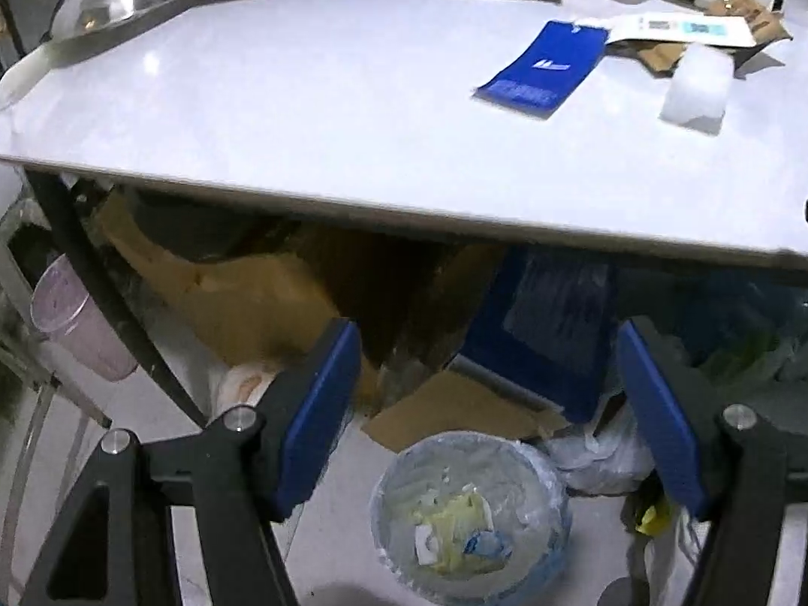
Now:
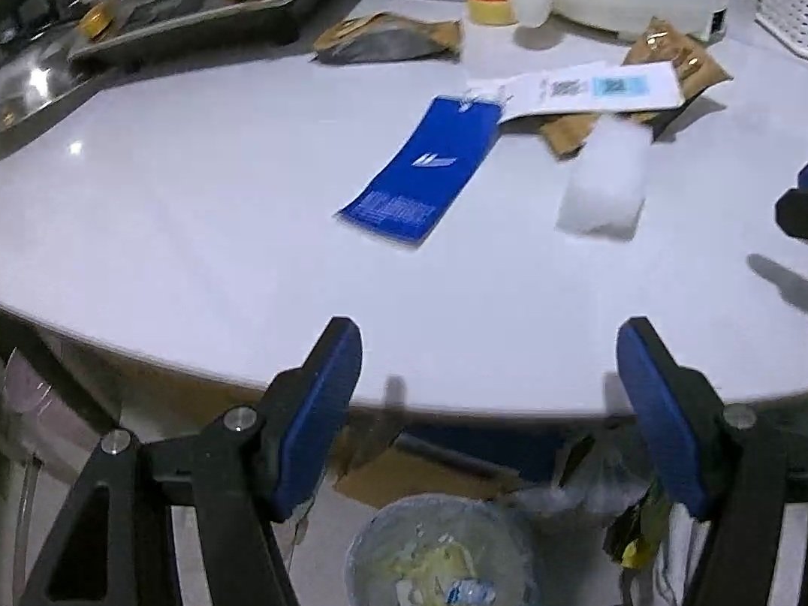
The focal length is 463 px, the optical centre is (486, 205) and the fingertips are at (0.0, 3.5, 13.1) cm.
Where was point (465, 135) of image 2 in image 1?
[577, 49]
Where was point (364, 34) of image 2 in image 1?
out of view
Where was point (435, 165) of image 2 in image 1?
[552, 68]
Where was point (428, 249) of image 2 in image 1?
[552, 124]
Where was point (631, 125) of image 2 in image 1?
[718, 52]
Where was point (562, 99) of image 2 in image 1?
[658, 31]
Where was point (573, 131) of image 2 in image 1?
[667, 56]
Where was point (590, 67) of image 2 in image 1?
[677, 14]
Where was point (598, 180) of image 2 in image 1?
[695, 83]
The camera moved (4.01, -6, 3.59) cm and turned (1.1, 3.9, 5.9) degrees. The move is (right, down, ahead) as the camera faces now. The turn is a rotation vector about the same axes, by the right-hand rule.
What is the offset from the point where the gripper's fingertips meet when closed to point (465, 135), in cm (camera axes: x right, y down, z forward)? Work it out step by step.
In image 1: (577, 49)
Lens distortion: too large to triangulate
Estimated depth ≈ 25.1 cm
Right of the camera = (x − centre x) × depth ÷ focal length = (465 − 486) × 25.1 ÷ 463 = -1.1 cm
Down from the camera = (y − centre y) × depth ÷ focal length = (135 − 205) × 25.1 ÷ 463 = -3.8 cm
From the fingertips = (right, down, depth) − fingertips = (-1.1, -3.8, 25.1) − (0.0, 3.5, 13.1) = (-1.1, -7.3, 12.0) cm
Is that point where the fingertips would close? no
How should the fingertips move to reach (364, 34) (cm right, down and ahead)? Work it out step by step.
In image 1: out of view, so can't triangulate
Estimated depth ≈ 32.1 cm
Right of the camera ≈ -9.1 cm
Down from the camera ≈ -12.8 cm
From the fingertips = (right, down, depth) − fingertips = (-9.1, -12.8, 32.1) − (0.0, 3.5, 13.1) = (-9.1, -16.3, 19.0) cm
Is that point where the fingertips would close? no
